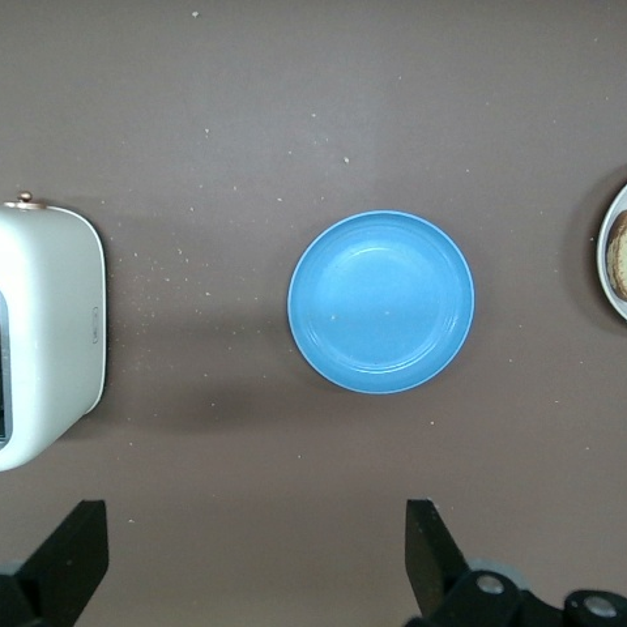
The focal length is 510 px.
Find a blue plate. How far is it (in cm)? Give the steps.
Position in the image: (380, 290)
Edge pixels: (315, 368), (447, 236)
Size in pixels = √((447 − 315)² + (368 − 236)²) = 187 px
Physical size ≈ 19.8 cm
Depth = focal length × physical size ÷ size in pixels = 510 × 19.8 ÷ 187 = 54.0 cm
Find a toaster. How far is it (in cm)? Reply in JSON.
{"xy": [17, 273], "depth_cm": 39.4}
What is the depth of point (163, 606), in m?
0.636
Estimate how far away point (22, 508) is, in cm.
60.7
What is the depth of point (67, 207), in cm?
53.8
